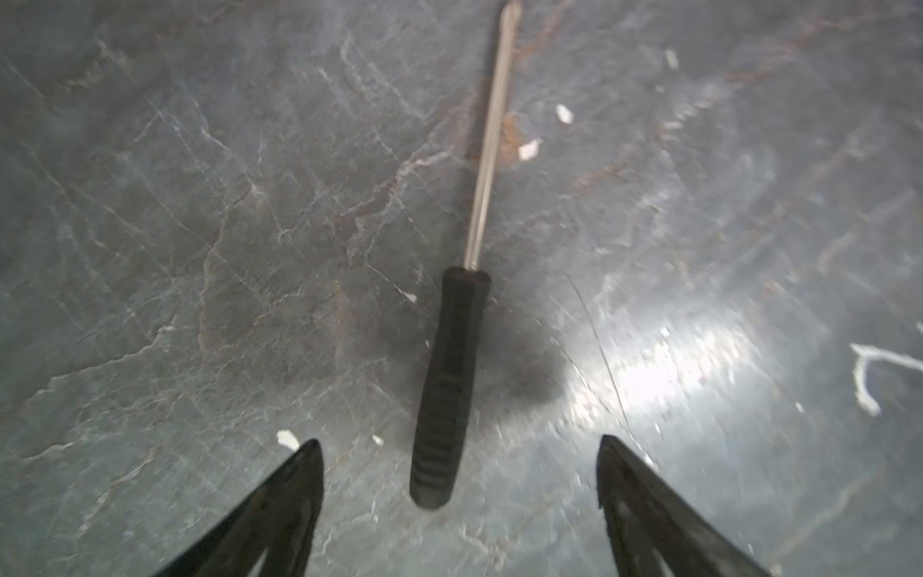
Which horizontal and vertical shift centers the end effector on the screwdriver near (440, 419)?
To point right at the screwdriver near (440, 419), I need to shift 0.006 metres to the left and 0.004 metres up.
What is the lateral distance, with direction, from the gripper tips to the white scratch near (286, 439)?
In the left-right direction, the white scratch near (286, 439) is displaced from the claw by 0.064 metres to the left.
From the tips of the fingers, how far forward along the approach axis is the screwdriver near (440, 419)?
In the pointing direction, the distance still to close between the jaws and the screwdriver near (440, 419) is 0.011 metres.
